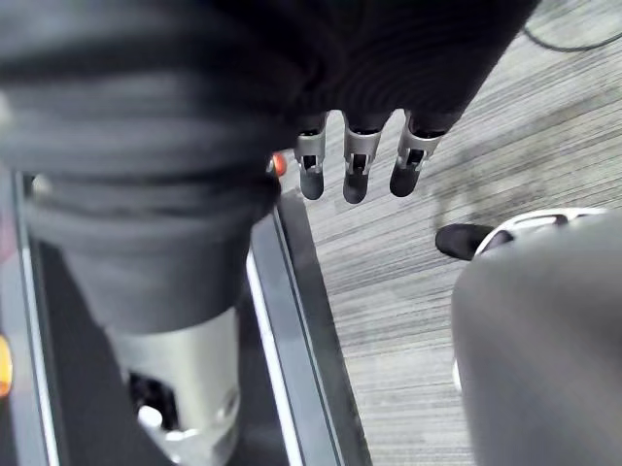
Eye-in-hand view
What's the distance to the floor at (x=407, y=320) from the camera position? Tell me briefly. 61.8cm from the camera.
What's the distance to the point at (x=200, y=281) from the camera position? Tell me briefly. Its depth is about 6.2cm.
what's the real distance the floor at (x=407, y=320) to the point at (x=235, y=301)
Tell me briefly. Estimated: 61.2cm.
